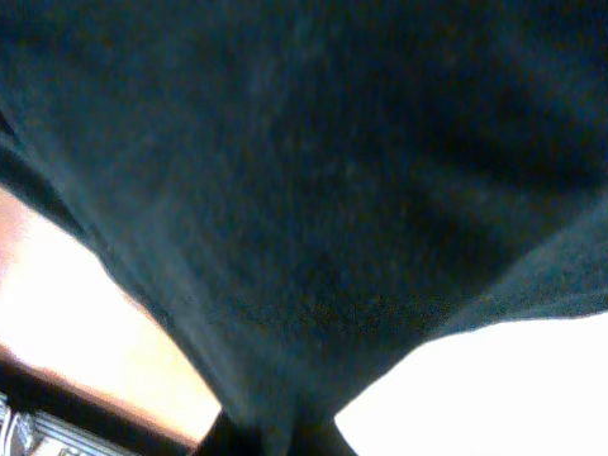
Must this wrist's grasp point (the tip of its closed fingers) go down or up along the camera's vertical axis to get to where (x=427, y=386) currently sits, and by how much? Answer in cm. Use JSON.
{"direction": "down", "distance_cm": 2.4}

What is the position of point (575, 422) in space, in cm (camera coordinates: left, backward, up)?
(-9.2, -14.6, -6.6)

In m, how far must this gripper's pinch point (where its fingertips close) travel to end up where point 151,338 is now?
0.114

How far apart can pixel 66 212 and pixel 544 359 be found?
0.547 ft

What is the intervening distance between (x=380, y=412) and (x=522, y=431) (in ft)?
0.170

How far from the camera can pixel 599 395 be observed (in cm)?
13.5

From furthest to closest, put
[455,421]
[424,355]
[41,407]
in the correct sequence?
[41,407]
[455,421]
[424,355]

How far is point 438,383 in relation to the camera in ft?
0.500

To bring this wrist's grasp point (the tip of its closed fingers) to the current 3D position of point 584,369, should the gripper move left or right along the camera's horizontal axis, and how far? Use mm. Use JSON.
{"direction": "right", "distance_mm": 91}

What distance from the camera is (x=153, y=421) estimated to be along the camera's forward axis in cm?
25.7

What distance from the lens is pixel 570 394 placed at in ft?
0.452

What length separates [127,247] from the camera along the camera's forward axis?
143mm

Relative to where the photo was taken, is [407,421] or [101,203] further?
[407,421]

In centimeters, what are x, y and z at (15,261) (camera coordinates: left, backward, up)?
(12.9, -17.4, -1.5)

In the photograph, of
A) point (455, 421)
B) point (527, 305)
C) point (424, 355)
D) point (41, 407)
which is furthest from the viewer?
point (41, 407)

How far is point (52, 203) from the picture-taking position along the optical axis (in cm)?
14.2

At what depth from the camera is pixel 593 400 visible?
13.7 centimetres

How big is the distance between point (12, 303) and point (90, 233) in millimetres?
102

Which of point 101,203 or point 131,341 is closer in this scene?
point 101,203

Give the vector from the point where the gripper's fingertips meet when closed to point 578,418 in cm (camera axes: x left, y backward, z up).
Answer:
(-10.0, -5.0, -3.0)

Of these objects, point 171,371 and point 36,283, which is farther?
point 171,371

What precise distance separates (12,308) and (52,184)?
0.113m

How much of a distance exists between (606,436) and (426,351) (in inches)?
2.69

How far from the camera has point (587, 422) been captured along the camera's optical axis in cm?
14.5

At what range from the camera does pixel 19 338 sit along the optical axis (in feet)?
0.756

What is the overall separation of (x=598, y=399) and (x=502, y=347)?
1.38 inches

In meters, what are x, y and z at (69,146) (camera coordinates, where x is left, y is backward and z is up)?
(0.078, -0.131, 0.027)
